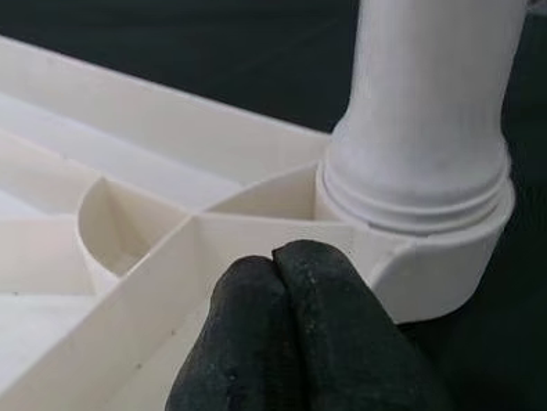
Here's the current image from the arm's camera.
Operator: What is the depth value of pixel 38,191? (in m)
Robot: Approx. 0.218 metres
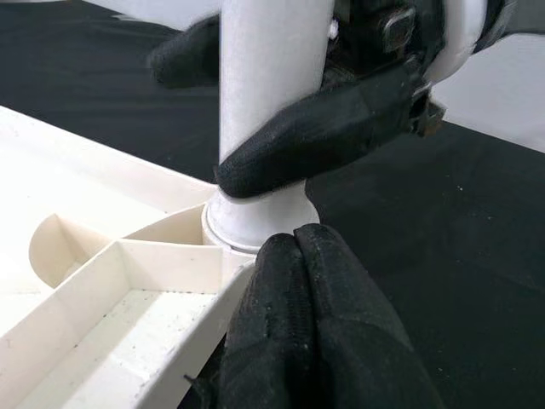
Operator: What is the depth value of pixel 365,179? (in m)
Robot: Approx. 0.280 metres
